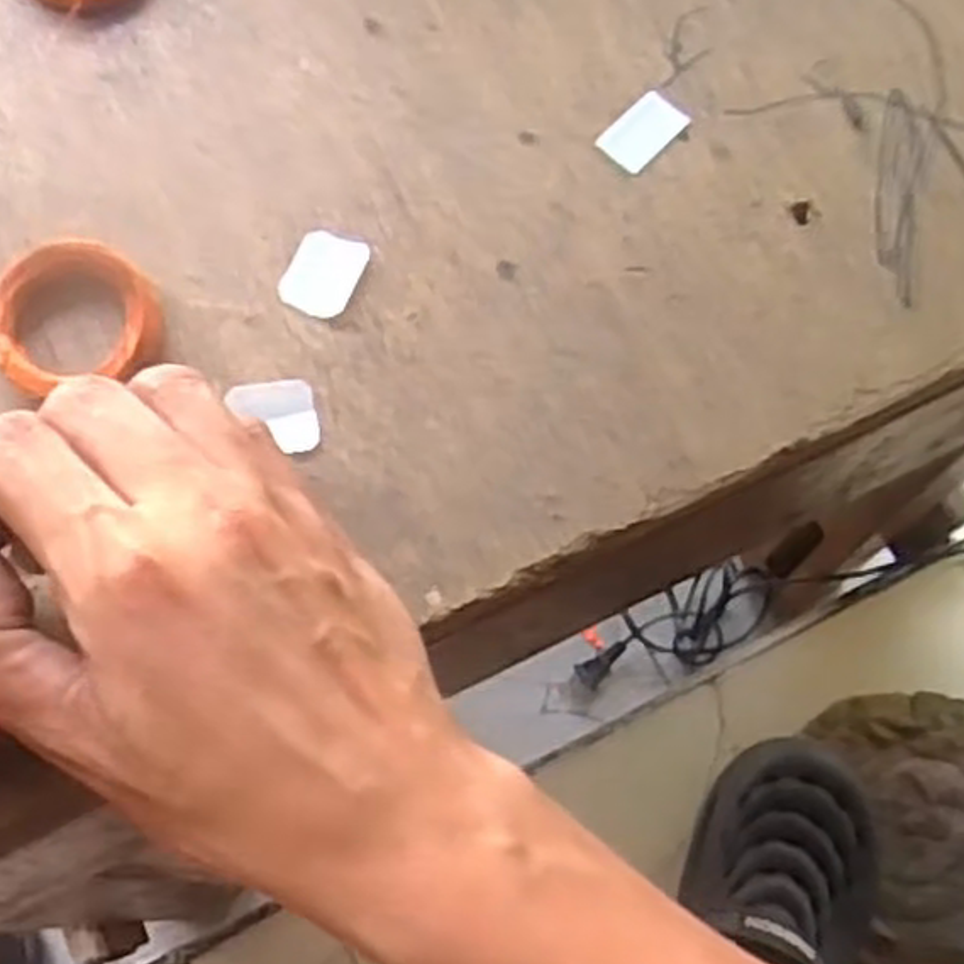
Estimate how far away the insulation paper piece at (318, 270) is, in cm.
33.5
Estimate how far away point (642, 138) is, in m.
0.346
